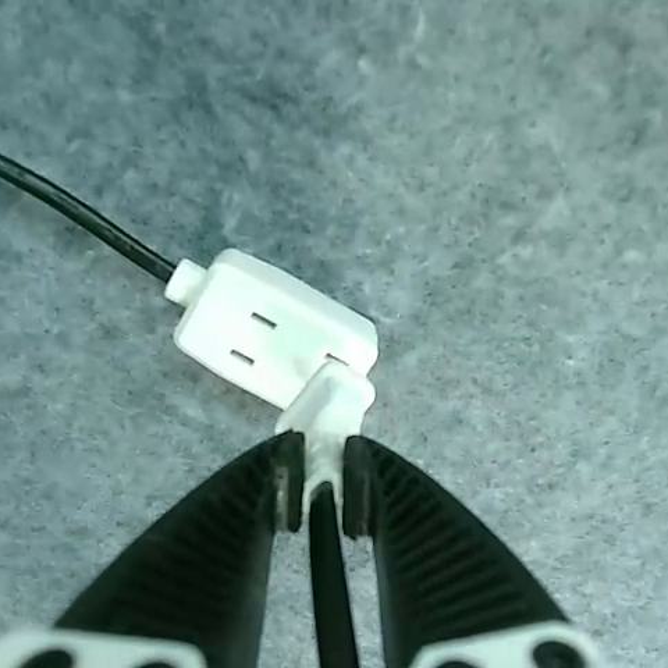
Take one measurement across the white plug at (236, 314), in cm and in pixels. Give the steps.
Real size: about 4.6 cm
Edges: (171, 277), (322, 363)
Size in the image = sqrt((322 - 171)^2 + (363 - 277)^2) = 174 px
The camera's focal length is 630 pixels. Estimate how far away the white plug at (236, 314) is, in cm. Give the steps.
Depth = focal length * real size / size in the image = 630 * 4.6 / 174 = 16.7 cm
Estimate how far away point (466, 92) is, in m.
0.159
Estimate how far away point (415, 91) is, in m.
0.159
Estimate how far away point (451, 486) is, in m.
0.201
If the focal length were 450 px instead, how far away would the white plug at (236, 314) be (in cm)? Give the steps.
Depth = focal length * real size / size in the image = 450 * 4.6 / 174 = 11.9 cm
